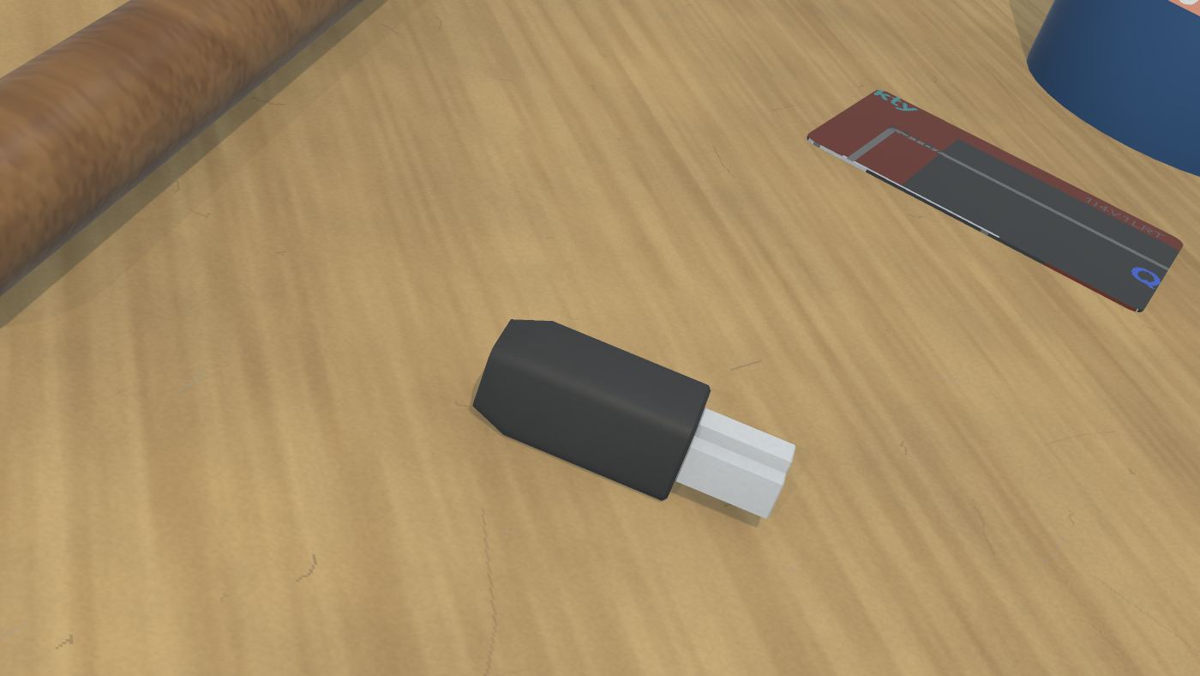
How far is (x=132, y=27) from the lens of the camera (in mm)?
263

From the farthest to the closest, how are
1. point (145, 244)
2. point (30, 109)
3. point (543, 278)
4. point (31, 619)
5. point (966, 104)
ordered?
point (966, 104) → point (543, 278) → point (145, 244) → point (30, 109) → point (31, 619)

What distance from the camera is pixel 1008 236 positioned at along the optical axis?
14.62 inches

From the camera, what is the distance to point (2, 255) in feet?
0.712

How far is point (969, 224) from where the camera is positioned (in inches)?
14.61

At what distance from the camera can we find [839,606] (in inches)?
9.39

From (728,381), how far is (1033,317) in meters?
0.092

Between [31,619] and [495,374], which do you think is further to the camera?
[495,374]

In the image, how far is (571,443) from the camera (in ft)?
0.800

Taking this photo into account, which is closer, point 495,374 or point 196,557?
point 196,557

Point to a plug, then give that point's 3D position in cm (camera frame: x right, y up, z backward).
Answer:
(625,418), at (0.4, -1.2, -23.9)

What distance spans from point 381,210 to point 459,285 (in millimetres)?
24

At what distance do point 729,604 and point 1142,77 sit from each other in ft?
0.897

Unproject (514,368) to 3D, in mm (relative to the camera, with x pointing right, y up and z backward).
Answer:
(-13, -4, -241)

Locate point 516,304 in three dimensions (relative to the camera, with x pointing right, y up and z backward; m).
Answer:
(-0.014, 0.006, -0.281)

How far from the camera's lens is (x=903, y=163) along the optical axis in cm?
38.8

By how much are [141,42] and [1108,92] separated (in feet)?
0.947

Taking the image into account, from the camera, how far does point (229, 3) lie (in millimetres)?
285
